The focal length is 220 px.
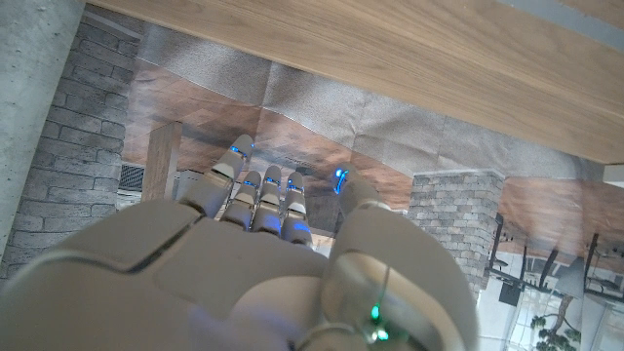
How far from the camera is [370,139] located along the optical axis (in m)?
0.508

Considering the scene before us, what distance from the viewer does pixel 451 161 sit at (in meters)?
0.554

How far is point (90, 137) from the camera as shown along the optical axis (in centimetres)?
37.0

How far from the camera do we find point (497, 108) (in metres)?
0.432

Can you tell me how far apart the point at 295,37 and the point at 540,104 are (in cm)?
45.0

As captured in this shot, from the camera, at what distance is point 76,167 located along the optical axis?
14.39 inches

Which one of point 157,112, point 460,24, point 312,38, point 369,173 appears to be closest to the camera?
point 460,24

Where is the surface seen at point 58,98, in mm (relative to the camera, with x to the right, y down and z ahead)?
(-413, -126, 359)

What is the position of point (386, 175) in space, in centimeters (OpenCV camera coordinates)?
(18.6, -1.3, 51.0)

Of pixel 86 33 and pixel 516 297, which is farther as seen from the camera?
pixel 516 297

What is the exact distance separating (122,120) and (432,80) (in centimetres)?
55.9

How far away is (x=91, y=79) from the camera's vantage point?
0.371 m

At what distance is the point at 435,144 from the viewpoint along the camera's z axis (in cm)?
53.9

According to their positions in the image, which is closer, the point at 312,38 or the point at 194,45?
the point at 312,38

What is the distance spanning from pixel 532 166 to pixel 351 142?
0.533m

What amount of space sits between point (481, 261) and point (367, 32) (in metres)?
0.624

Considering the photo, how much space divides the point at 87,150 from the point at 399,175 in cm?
61.6

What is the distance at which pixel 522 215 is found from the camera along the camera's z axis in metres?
0.607

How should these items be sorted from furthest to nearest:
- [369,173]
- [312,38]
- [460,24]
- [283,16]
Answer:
1. [369,173]
2. [312,38]
3. [283,16]
4. [460,24]

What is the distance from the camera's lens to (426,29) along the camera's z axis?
11.23 inches

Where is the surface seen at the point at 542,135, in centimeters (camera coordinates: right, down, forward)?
(54.6, -9.8, 50.3)

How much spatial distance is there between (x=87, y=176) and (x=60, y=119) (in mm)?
93

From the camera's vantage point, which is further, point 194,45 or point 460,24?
point 194,45
